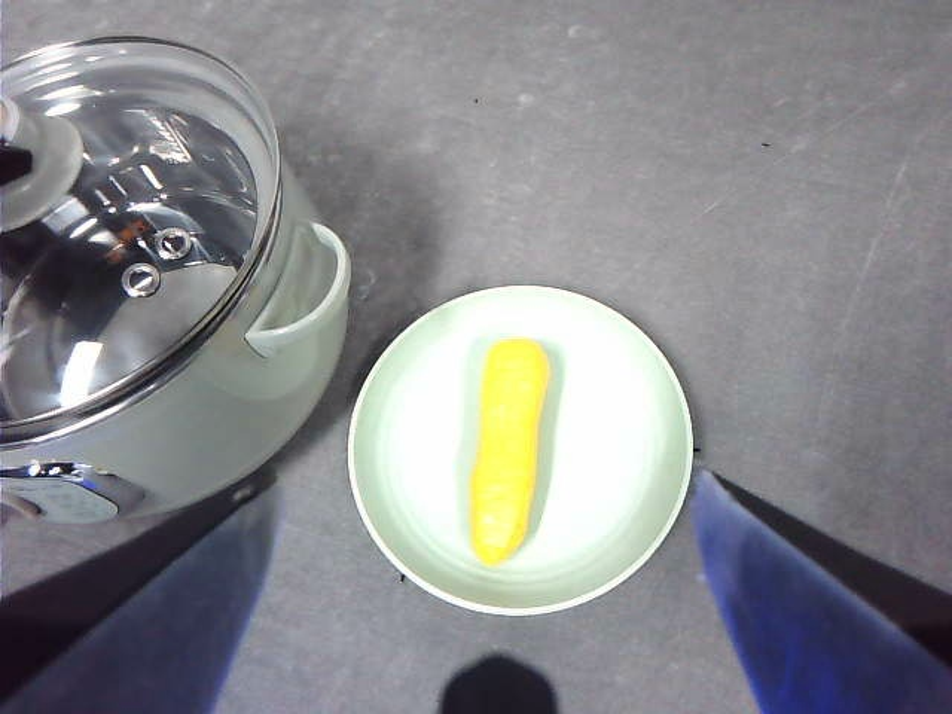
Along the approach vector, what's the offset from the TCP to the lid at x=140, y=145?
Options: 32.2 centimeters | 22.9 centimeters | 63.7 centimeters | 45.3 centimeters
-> 32.2 centimeters
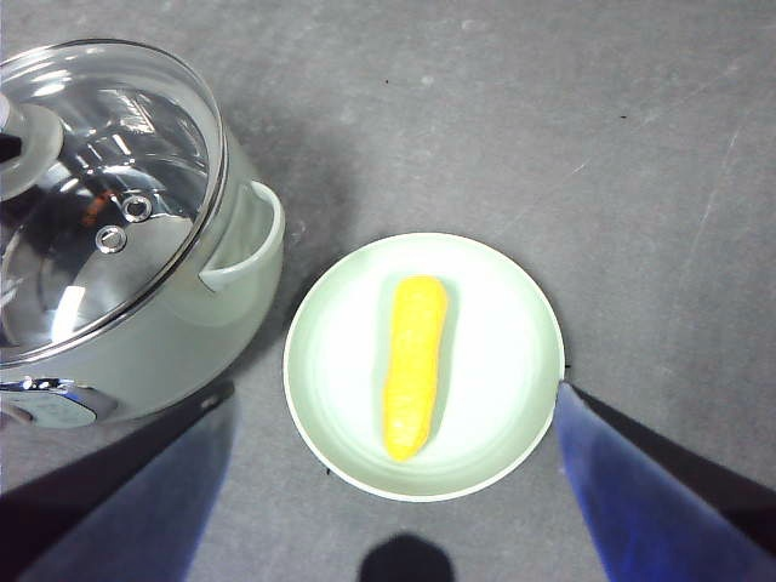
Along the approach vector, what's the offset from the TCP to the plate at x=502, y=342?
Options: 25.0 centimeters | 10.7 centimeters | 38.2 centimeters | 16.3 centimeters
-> 25.0 centimeters
